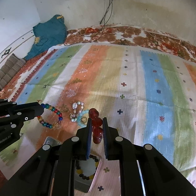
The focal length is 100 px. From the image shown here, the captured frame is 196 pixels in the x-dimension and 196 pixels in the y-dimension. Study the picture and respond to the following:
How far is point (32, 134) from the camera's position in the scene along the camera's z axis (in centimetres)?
25.6

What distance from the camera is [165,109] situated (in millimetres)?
262

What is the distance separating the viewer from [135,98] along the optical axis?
0.302 metres

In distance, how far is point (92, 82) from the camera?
1.217 ft

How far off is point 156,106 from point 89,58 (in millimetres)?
397

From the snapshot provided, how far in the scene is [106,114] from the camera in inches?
11.21

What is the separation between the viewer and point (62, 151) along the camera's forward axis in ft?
0.201

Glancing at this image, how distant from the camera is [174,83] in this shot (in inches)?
12.67

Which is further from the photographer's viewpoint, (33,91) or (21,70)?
(21,70)

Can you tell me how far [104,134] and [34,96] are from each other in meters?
0.415

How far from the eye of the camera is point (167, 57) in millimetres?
447

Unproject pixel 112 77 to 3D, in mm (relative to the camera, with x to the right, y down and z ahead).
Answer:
(59, -85, 374)

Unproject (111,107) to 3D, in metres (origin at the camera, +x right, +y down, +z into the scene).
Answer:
(0.042, 0.030, 0.295)

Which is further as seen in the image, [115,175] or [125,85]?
[125,85]

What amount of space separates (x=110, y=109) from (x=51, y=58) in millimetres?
547

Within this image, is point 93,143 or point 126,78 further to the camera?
point 126,78

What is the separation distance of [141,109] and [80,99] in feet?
0.692
